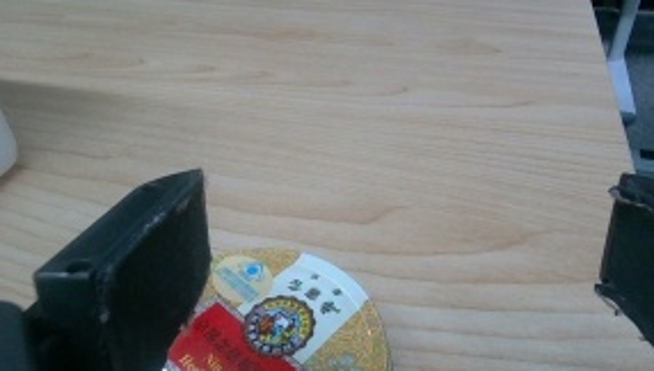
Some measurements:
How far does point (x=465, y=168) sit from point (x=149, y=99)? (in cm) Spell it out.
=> Seventeen centimetres
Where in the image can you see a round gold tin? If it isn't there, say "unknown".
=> (x=273, y=351)
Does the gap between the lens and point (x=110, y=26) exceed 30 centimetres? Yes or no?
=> Yes
